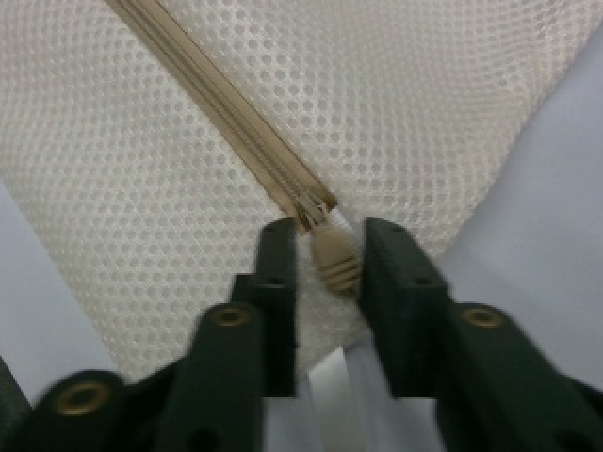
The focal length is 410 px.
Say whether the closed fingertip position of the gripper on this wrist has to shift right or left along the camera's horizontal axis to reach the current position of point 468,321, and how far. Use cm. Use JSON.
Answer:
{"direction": "right", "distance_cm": 2.0}

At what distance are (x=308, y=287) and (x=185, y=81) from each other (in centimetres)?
7.0

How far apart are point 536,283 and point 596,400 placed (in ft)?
0.26

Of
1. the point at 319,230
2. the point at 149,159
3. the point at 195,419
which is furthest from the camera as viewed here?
the point at 149,159

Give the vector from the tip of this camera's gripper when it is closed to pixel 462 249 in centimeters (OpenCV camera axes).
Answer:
(4.7, 0.1, 2.5)

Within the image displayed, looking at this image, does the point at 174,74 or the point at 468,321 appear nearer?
the point at 468,321

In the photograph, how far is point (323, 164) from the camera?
0.350 feet

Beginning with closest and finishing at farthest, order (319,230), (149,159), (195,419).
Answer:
(195,419) < (319,230) < (149,159)

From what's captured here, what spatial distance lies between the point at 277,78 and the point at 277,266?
0.06 metres

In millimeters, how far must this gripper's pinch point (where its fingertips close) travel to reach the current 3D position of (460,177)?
43

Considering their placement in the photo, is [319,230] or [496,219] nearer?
[319,230]

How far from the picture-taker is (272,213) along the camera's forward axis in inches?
4.16

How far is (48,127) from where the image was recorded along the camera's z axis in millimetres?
130

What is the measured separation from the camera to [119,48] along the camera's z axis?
0.12 metres

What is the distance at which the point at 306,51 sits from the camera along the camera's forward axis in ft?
0.39

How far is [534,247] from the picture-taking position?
13.4 cm

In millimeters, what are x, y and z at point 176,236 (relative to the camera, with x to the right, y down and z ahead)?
(-35, 3, 112)

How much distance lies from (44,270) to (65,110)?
5.8cm

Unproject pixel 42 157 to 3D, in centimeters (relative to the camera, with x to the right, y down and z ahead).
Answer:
(-8.2, -2.2, 12.7)

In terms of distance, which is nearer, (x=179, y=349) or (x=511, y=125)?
(x=179, y=349)

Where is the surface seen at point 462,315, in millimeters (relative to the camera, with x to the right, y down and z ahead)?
(26, 15, 67)

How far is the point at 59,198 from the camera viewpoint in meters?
0.12

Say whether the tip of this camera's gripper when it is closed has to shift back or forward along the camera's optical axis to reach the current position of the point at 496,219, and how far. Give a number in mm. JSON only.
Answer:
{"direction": "forward", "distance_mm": 26}

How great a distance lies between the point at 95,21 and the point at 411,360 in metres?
0.13

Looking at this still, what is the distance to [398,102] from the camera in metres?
0.12

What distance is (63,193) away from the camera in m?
0.12
